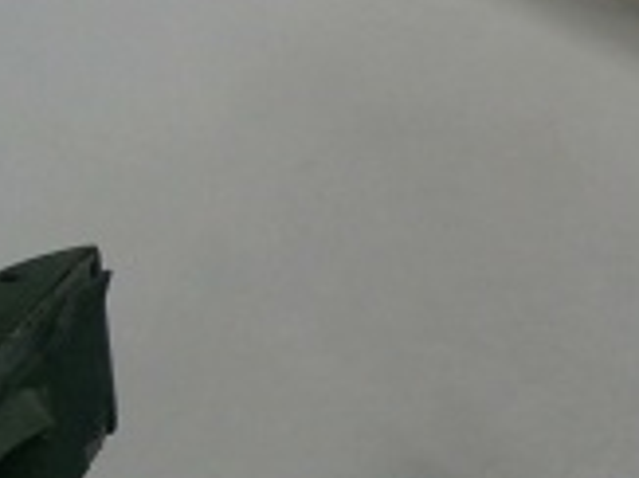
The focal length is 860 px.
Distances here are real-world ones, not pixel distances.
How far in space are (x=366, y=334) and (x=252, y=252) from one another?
0.031m

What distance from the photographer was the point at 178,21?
221 mm

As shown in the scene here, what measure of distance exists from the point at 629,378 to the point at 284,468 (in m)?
0.068

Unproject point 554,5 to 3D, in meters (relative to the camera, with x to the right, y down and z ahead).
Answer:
(0.062, -0.061, 0.221)

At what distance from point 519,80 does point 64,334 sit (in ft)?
0.494

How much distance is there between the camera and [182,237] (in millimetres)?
184

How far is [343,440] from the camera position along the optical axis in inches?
6.17

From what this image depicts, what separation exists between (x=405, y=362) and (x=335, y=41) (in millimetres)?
90

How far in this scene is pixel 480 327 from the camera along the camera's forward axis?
169 millimetres

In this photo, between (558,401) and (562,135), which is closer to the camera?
(558,401)

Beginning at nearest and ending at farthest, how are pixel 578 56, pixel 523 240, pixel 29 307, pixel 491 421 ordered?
pixel 29 307
pixel 491 421
pixel 523 240
pixel 578 56

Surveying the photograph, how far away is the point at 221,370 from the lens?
0.166 m

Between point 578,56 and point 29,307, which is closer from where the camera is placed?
point 29,307

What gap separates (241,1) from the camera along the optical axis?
0.225 m

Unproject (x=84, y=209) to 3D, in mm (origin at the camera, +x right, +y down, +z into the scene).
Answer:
(-50, -6, 188)

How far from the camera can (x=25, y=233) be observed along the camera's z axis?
185 millimetres

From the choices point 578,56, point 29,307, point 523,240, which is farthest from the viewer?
point 578,56

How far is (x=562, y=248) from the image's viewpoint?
17.8 cm

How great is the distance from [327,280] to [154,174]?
0.048 m

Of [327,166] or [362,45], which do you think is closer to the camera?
[327,166]

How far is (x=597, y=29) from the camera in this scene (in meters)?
0.215

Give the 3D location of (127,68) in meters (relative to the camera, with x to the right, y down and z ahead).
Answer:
(-0.046, -0.042, 0.212)

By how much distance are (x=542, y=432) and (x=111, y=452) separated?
79mm
